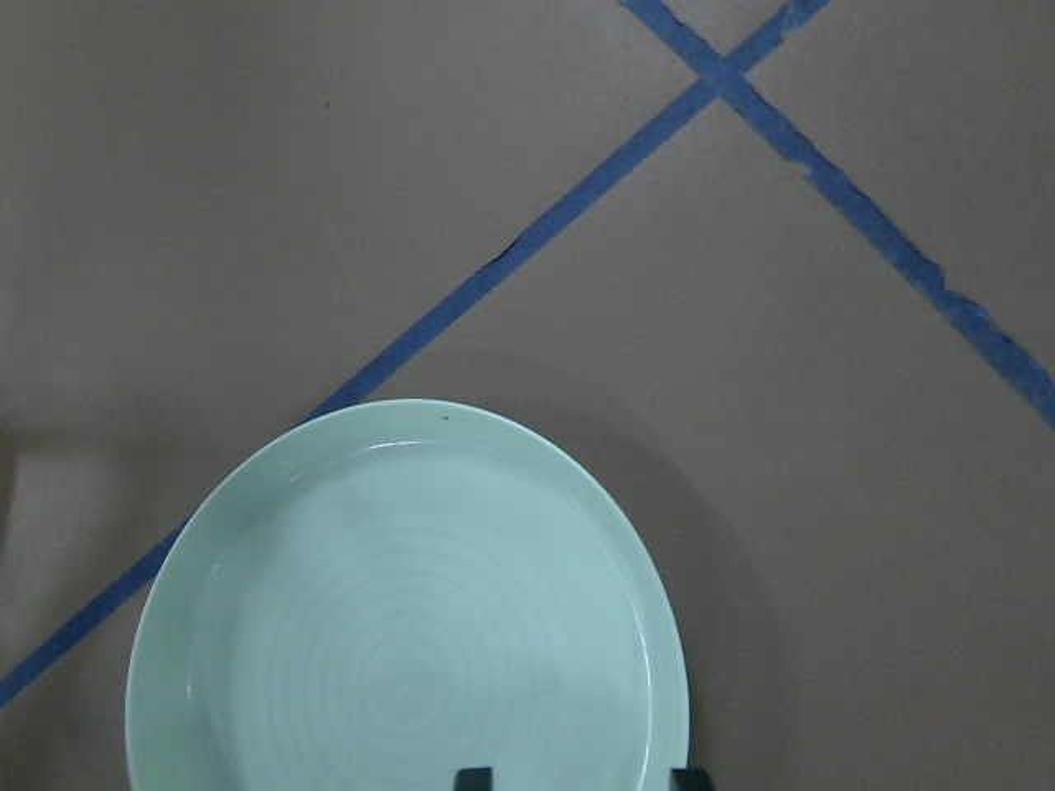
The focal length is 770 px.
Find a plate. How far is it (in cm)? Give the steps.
Pixel: (407, 600)
Edges: (150, 595), (665, 595)
Size in pixels = 665 − 150 = 515 px
Actual size ≈ 17.5 cm
Distance = focal length × actual size / size in pixels = 770 × 17.5 / 515 = 26.2 cm
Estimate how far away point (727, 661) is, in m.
0.231
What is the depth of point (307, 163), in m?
0.306
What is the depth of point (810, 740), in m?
0.221
